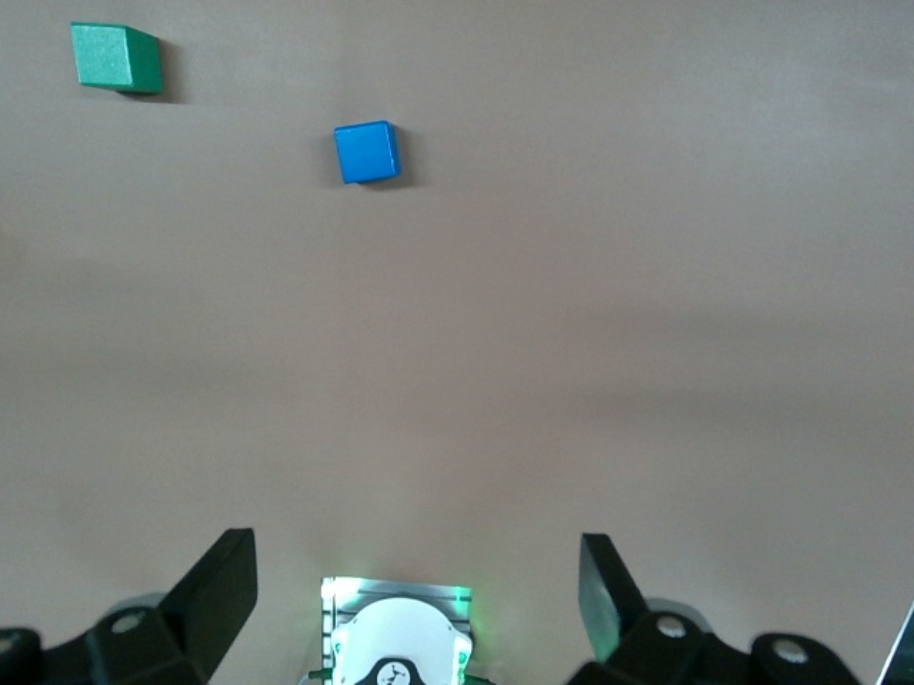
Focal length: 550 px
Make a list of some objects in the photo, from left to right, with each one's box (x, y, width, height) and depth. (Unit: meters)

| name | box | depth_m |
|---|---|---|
| green cube | [71, 23, 92, 71] | 0.482 |
| blue cube | [334, 120, 67, 64] | 0.510 |

